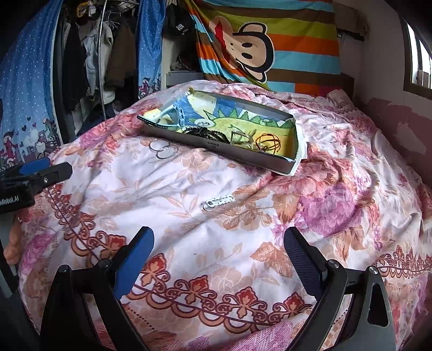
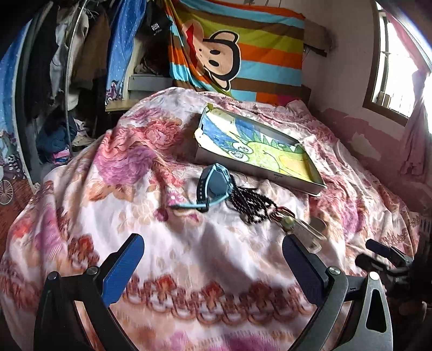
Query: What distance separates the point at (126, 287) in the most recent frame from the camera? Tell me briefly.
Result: 12.9 cm, roughly.
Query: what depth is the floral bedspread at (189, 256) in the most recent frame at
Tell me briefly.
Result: 18.1 cm.
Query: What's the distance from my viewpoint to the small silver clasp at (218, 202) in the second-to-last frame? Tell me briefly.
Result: 24.9 cm, roughly.
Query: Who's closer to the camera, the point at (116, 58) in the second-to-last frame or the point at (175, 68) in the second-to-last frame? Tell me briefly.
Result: the point at (116, 58) in the second-to-last frame
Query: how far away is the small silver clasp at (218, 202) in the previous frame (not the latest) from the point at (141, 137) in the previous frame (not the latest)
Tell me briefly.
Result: Looks like 24.8 cm.
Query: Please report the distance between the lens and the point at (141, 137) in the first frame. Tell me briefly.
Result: 35.2 cm, roughly.
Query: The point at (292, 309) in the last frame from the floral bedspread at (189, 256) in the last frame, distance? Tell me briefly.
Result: I get 12.8 cm.
